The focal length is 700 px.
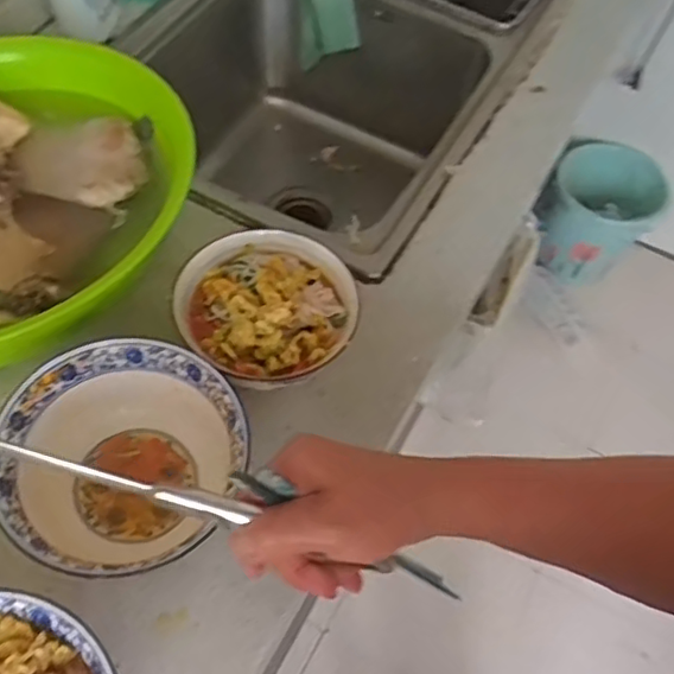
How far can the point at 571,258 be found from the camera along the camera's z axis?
1.566 m

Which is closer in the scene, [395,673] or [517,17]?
[517,17]

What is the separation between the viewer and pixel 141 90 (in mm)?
626

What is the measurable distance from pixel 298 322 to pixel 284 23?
57.6 cm

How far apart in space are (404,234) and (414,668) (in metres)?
0.790

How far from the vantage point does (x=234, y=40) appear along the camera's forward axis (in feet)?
3.226

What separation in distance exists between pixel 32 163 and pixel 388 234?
0.330 metres

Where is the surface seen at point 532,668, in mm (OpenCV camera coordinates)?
(311, 530, 1081)

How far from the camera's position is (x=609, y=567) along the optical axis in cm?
35.5

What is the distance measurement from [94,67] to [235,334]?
27.8cm

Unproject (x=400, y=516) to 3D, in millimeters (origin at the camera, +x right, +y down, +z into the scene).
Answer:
(31, 90, 341)

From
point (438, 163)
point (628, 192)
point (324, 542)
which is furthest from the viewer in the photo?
point (628, 192)

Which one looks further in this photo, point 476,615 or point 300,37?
point 476,615

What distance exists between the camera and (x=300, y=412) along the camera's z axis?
1.903 feet

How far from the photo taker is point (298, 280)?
0.563 metres

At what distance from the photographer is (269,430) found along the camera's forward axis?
1.848ft

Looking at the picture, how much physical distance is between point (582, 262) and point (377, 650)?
0.930 m

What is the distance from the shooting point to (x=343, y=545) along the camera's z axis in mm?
332

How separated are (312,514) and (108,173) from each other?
1.316ft

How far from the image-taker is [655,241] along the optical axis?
63.12 inches

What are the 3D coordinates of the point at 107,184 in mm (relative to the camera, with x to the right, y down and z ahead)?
(-193, -127, 593)

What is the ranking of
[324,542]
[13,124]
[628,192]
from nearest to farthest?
[324,542], [13,124], [628,192]
